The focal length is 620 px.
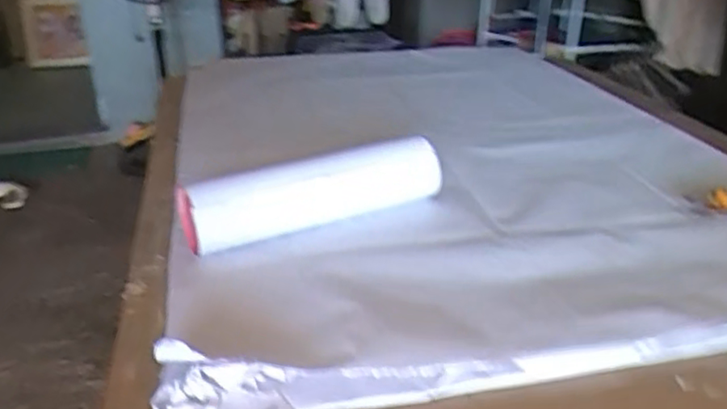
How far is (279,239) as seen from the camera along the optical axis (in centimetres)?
68.2

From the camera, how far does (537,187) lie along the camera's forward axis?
83.6 centimetres

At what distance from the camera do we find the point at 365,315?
1.738ft

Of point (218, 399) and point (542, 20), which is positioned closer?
point (218, 399)

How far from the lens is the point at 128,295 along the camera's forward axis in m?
0.61

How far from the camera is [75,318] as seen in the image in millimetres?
1849

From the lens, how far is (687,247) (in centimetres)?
68.4

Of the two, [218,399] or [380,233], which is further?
[380,233]

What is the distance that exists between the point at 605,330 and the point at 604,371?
36 millimetres

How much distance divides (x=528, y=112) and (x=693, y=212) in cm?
38.5

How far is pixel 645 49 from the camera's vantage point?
2.23 meters

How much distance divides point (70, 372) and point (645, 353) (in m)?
1.47

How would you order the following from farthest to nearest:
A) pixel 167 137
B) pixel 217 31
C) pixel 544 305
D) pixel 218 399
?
pixel 217 31, pixel 167 137, pixel 544 305, pixel 218 399

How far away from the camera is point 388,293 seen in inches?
22.60

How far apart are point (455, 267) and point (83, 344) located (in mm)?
1378

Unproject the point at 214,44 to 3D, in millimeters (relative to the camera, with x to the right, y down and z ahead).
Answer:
(-648, -694, 2711)

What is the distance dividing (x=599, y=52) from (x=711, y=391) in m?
1.90

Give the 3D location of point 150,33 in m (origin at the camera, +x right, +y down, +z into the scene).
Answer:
(-0.868, -0.697, 2.542)

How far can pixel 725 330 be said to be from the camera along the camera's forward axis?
0.54 m

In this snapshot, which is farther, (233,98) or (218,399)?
(233,98)

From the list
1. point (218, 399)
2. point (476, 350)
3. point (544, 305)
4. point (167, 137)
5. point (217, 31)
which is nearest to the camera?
point (218, 399)

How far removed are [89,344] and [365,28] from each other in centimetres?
183.9

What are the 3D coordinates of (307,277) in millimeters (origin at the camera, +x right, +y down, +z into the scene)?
(-55, 71, 607)
